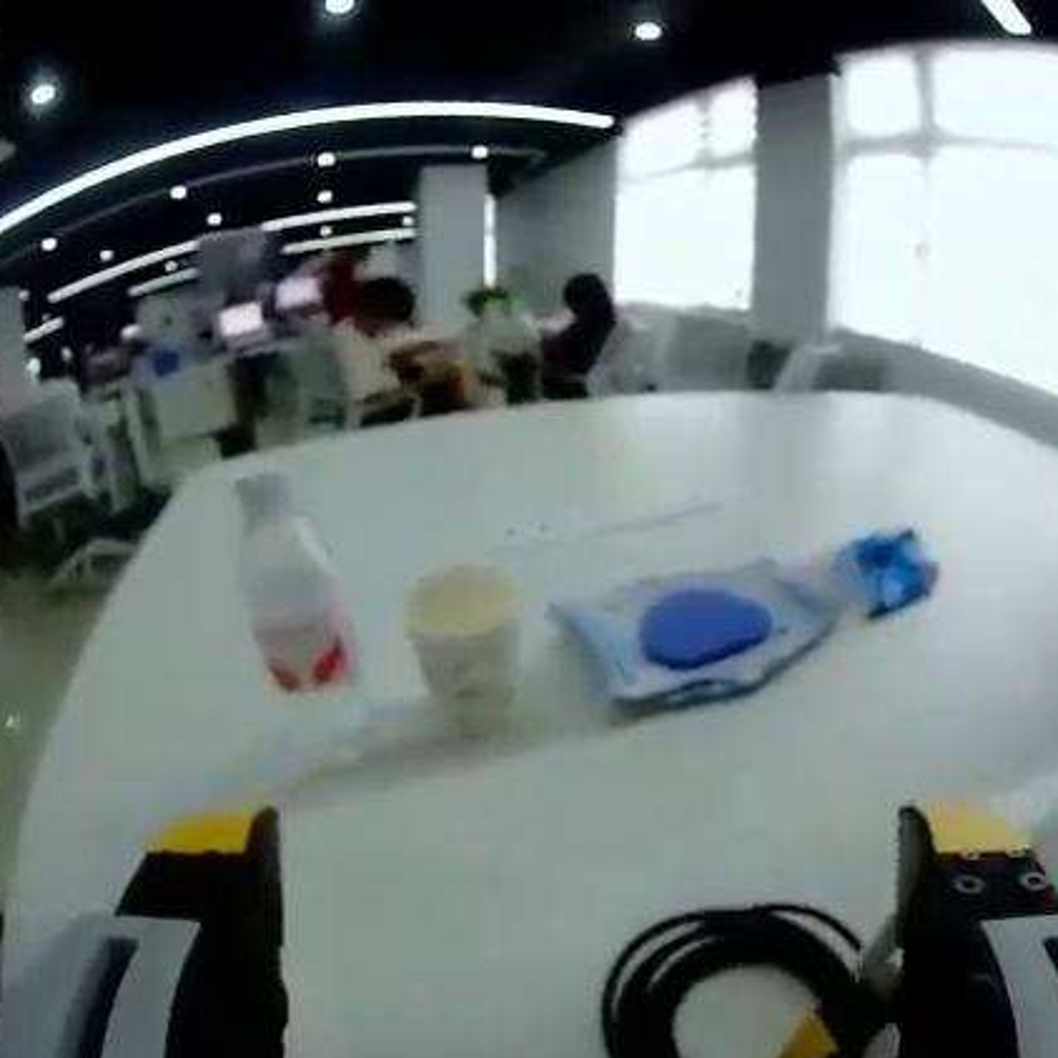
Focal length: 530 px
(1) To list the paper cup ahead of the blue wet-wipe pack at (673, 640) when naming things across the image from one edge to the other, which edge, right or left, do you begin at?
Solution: Left.
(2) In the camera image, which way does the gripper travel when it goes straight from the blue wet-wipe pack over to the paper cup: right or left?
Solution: Left.
